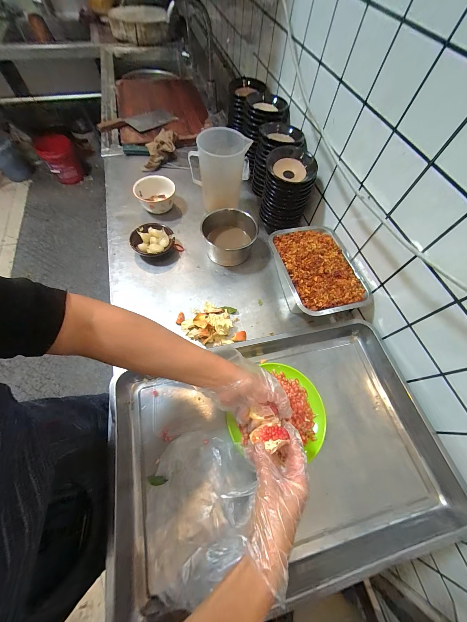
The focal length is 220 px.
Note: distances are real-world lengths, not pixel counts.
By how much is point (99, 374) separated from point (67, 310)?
126.7 centimetres

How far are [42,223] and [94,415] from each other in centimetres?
186.5

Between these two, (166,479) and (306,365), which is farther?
(306,365)

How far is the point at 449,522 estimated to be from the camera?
14.76 inches

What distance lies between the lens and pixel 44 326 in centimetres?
24.5

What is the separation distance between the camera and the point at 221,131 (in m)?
0.605

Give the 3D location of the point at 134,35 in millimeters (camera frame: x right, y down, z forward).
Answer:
(-545, -1519, 1222)

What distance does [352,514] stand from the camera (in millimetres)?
390

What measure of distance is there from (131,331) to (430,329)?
50.8 cm

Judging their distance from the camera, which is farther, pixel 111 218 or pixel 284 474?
pixel 111 218

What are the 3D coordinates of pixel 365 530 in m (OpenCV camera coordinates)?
(0.226, 0.375, 0.379)

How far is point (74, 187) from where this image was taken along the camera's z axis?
6.116ft

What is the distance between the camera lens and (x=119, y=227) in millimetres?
691

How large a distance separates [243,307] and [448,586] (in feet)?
2.474

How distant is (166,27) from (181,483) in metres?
2.031

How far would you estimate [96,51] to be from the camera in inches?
46.37

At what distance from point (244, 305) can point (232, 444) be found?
0.317 m

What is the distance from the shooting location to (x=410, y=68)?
0.393 meters

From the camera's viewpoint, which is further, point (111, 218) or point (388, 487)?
point (111, 218)

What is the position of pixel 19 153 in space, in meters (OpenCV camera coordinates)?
(-1.666, -1.230, 1.728)

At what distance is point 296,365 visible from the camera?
20.30 inches

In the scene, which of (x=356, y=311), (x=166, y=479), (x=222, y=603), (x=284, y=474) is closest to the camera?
(x=222, y=603)

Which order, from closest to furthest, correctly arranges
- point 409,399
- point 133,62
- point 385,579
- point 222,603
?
point 222,603
point 409,399
point 385,579
point 133,62
